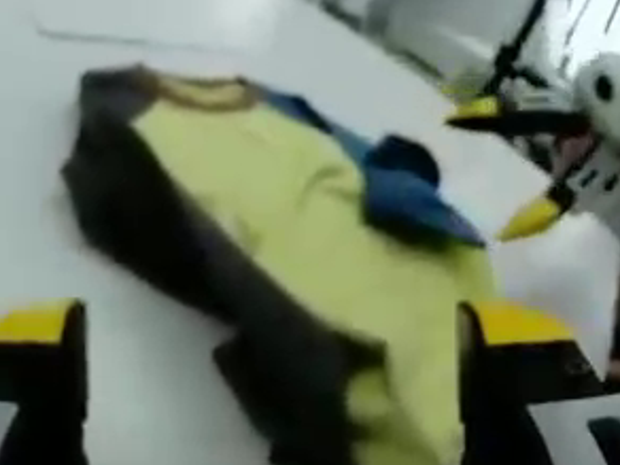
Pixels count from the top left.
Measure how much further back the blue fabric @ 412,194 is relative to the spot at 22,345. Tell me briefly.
About 286 millimeters further away.
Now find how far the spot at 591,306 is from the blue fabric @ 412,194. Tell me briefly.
Just about 274 millimeters.
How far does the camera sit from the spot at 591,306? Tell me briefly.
Roughly 437 millimeters.
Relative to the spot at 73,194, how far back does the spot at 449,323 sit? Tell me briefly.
86 millimeters, approximately.
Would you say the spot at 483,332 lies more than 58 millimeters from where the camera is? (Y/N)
Y
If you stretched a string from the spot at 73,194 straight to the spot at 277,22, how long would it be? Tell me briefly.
roughly 622 millimeters
